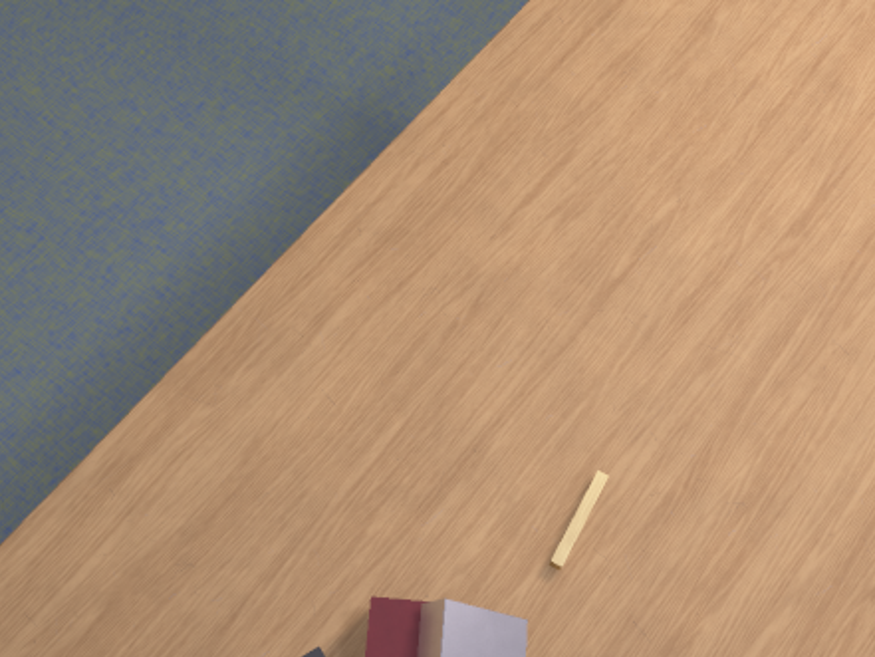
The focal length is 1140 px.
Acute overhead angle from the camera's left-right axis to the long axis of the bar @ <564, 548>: 61 deg
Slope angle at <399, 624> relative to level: 0 deg
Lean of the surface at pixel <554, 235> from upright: 90 deg
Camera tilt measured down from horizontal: 63 deg
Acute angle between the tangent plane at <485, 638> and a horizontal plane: 34 deg
